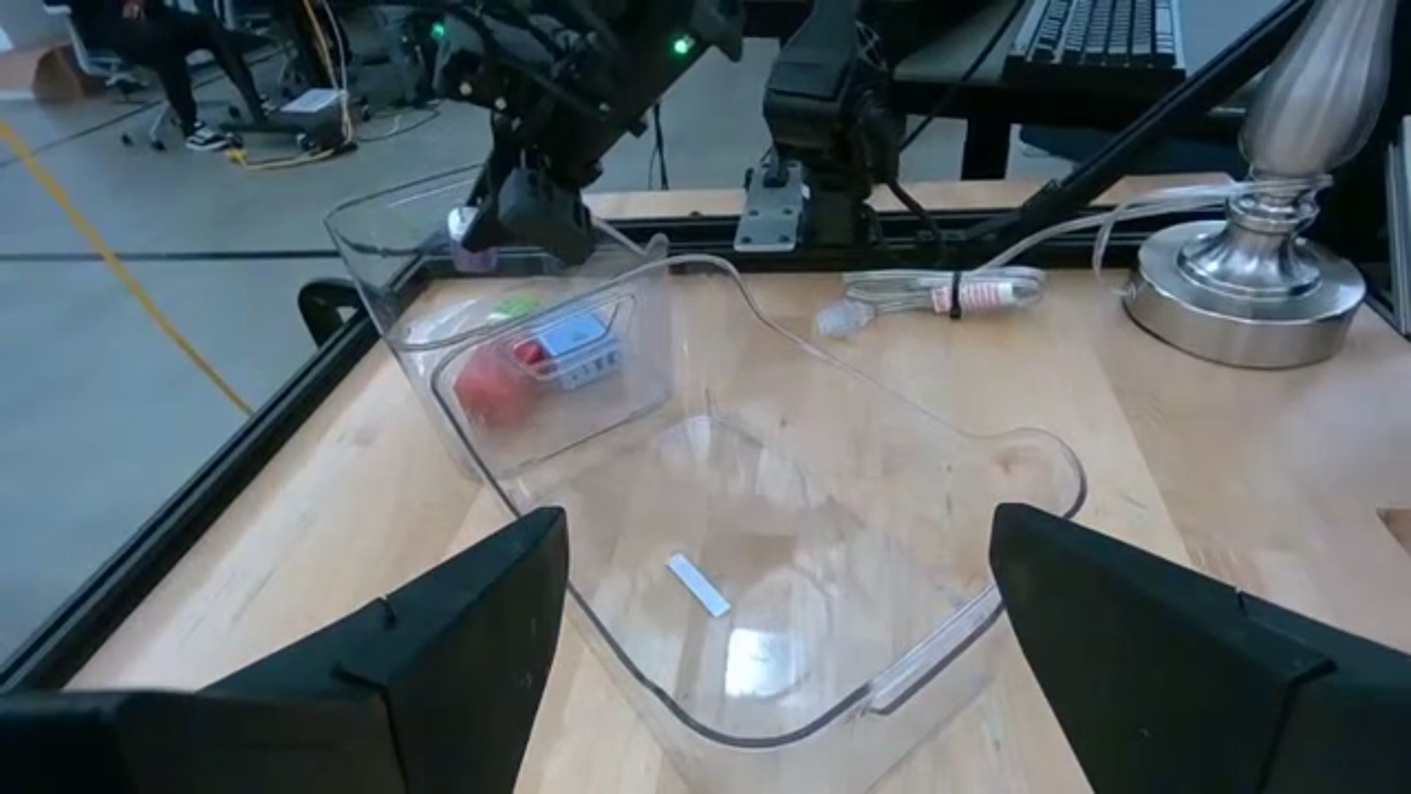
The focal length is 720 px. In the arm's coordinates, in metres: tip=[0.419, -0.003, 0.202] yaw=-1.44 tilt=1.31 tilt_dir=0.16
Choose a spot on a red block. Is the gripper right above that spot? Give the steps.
Red block: pixel (503, 382)
Going straight down, the gripper lands: below the picture
Error right in the picture ≈ -0.150 m
Error up in the picture ≈ 0.282 m
Picture right, in the arm's axes = (cos(yaw), sin(yaw)) = (cos(-1.44), sin(-1.44)) = (0.130, -0.991)
Picture up, in the arm's axes = (-sin(yaw), cos(yaw)) = (0.991, 0.130)
Move = error right × picture right + error up × picture up = -0.150 × (0.130, -0.991) + 0.282 × (0.991, 0.130) = (0.260, 0.185) m
New position = tip + move = (0.419, -0.003) + (0.260, 0.185) = (0.679, 0.182) m
Distance to move = √(0.260² + 0.185²) = 0.319 m
Lined up (within 0.02 m)? 0.319 ≥ 0.02, so no
